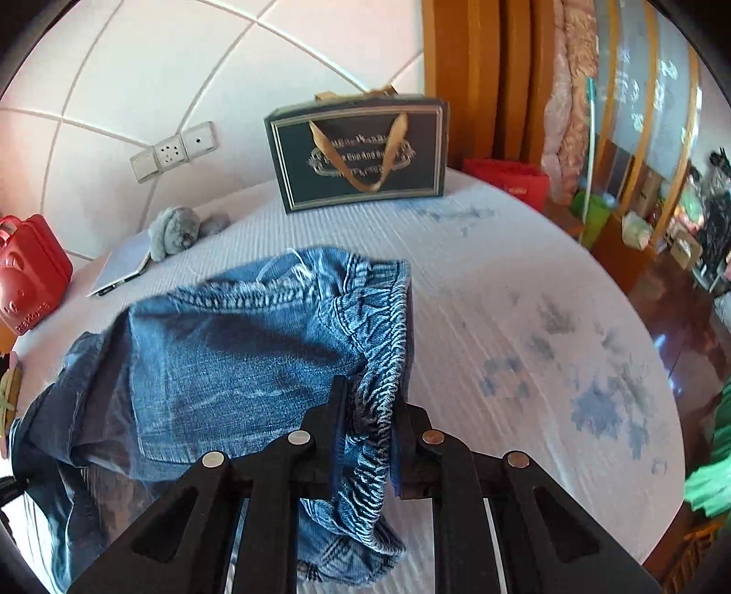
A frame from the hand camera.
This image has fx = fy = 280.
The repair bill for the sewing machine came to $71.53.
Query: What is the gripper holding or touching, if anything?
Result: Blue denim fabric
Query: depth of the spot at 439,423
Roughly is fine. Answer in a sentence.
Result: The spot at 439,423 has a depth from the camera of 23 cm.
Query: What's the distance to the point at 503,320 from the camera position? Roughly is fine. Answer in a sentence.
Result: In this image, the depth of the point at 503,320 is roughly 29 cm.
Query: what depth is the dark gift bag at 361,156 at
Roughly is fine. Answer in a sentence.
Result: Looking through the camera, the dark gift bag at 361,156 is about 40 cm away.
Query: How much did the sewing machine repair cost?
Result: $71.53
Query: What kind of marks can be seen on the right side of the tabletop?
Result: There are blotchy blue-grey patches on the pale surface.
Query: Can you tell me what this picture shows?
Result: A black gripper is at a pale, rounded table with a piece of blue denim clothing on it, in a room with a dark ribbon-handled bag and other items around.
